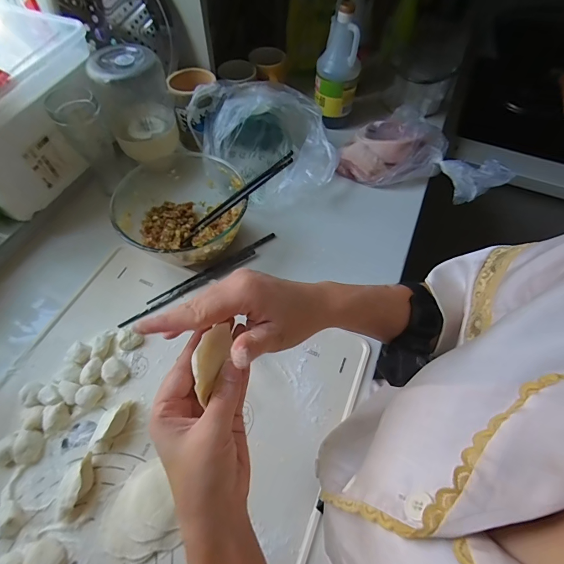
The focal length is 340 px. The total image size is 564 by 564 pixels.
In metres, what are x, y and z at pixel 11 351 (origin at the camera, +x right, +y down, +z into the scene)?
(-0.402, 0.103, 0.503)

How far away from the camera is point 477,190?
58.5 cm

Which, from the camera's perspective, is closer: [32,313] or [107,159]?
[107,159]

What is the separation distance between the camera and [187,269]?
0.554 m

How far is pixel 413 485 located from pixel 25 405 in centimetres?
47.1

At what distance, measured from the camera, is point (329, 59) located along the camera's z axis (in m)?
0.654

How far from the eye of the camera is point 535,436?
0.506 ft

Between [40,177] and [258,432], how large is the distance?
1.707ft

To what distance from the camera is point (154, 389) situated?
0.458 meters

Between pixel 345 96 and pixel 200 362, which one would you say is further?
pixel 345 96

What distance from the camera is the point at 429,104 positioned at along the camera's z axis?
0.769 metres

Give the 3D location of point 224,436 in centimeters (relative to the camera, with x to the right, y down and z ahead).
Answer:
(-3.9, 10.5, 22.9)

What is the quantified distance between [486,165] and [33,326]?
3.090ft

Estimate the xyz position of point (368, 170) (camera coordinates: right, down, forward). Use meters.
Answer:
(0.165, -0.213, 0.647)

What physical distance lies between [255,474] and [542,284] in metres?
0.357

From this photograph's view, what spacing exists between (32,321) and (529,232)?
118.7 centimetres

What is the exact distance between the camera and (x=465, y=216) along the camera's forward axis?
0.867m

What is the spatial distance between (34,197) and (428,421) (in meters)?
0.641

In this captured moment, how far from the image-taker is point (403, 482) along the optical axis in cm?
18.9

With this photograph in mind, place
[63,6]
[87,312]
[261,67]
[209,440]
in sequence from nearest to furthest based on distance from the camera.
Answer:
[209,440]
[87,312]
[63,6]
[261,67]

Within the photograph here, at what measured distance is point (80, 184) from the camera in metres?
0.619

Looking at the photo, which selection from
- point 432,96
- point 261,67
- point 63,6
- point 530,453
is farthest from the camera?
point 432,96

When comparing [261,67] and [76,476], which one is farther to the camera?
[261,67]
